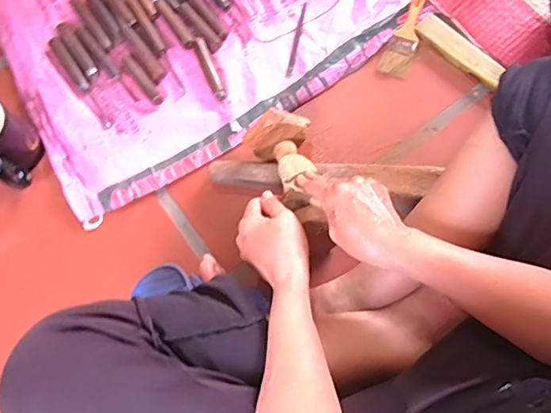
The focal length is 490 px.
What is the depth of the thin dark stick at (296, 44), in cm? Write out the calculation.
Edges: (305, 2), (287, 78)
True size ≈ 12.4 cm
Size in the image = √((305 − 287)² + (78 − 2)²) = 78 px
Depth = focal length × true size ÷ size in the image = 490 × 12.4 ÷ 78 = 77.9 cm
